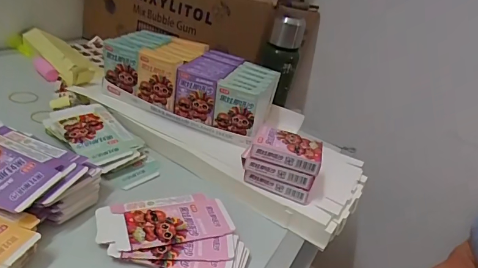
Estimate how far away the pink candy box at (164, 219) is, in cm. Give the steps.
Opposite edges: (95, 238), (230, 217)
Real size ~ 15.9 cm
Size in pixels = sqrt((230 - 95)**2 + (238 - 217)**2) = 137 px
Focal length ~ 380 px
Depth = focal length * real size / size in pixels = 380 * 15.9 / 137 = 44.1 cm
